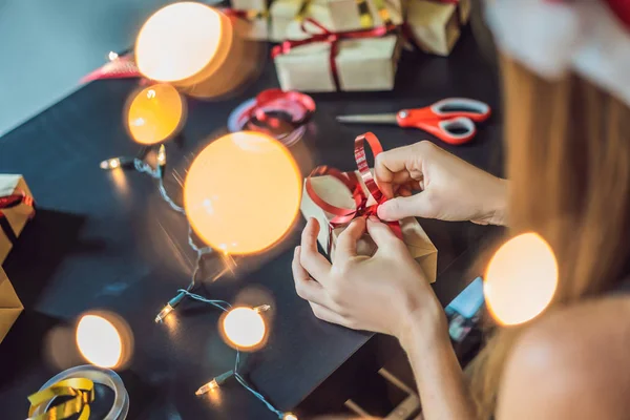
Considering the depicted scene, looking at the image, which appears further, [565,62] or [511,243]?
[511,243]

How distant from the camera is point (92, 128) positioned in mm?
938

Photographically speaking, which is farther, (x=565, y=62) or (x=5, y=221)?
(x=5, y=221)

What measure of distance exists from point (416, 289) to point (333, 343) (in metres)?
0.10

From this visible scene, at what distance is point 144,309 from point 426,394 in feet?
1.03

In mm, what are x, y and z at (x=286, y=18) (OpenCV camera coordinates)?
(-45, -298, 974)

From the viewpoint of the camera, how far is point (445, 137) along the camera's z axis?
80cm

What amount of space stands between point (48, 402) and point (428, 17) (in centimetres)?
72

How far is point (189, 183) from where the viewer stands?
81 cm

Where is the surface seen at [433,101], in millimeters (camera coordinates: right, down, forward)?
(165, -151, 872)

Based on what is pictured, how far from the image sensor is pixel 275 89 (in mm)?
910

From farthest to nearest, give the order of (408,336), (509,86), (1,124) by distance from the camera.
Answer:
(1,124)
(408,336)
(509,86)

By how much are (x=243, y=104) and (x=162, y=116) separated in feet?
0.39

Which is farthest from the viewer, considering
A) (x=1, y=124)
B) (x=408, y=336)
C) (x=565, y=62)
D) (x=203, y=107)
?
(x=1, y=124)

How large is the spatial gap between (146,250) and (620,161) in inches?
20.7

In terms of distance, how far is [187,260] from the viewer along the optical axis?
72 cm

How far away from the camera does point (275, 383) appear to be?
60cm

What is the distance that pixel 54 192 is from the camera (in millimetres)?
844

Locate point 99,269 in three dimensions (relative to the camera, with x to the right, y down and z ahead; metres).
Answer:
(-0.25, 0.07, 0.74)

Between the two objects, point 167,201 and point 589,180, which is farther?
point 167,201

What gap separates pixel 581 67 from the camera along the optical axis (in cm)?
36

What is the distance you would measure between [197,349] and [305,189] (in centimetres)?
21

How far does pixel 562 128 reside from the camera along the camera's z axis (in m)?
0.42
